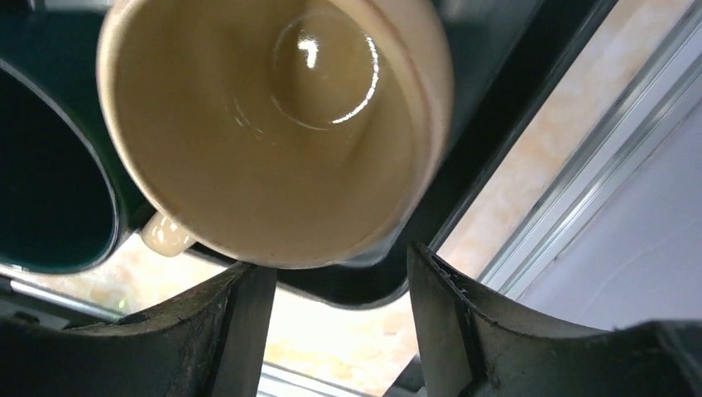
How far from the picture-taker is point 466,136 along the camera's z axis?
170 mm

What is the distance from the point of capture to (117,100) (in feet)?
0.294

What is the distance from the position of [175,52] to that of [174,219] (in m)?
0.050

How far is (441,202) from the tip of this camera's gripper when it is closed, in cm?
6.2

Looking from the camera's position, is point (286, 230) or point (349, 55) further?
point (349, 55)

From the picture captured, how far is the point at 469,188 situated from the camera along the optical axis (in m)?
0.163

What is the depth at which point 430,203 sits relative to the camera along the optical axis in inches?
7.42

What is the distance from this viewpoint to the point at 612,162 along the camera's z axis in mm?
193

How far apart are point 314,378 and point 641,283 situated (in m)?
0.245

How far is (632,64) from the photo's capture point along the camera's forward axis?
14.8 cm

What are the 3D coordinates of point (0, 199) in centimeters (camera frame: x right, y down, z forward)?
(-14.6, -0.1, 14.8)

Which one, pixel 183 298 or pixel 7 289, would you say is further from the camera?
pixel 7 289

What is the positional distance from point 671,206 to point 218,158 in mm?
224

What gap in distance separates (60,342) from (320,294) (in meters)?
0.182

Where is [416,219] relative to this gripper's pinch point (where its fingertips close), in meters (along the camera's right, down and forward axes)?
(0.040, -0.010, 0.049)

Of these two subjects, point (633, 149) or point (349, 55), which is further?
point (633, 149)

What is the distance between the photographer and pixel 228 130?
13.3 centimetres

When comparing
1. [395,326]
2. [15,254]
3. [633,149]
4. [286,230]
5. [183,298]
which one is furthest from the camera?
[395,326]

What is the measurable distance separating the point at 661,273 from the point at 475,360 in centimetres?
17.6

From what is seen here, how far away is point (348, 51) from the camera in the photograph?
0.147 m

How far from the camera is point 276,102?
0.155 m

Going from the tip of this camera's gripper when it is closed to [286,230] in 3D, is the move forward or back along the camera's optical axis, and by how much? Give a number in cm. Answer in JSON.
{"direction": "back", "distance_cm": 3.1}

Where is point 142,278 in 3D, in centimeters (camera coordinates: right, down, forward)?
(-15.6, 5.8, 26.6)

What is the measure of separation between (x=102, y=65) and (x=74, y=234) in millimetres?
103

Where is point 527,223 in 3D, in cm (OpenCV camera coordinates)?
(10.1, 1.3, 20.3)

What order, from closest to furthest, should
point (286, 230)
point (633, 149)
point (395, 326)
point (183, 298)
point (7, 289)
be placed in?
point (183, 298)
point (286, 230)
point (633, 149)
point (395, 326)
point (7, 289)

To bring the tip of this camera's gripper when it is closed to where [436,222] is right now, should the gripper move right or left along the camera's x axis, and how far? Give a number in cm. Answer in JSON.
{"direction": "right", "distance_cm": 4.7}
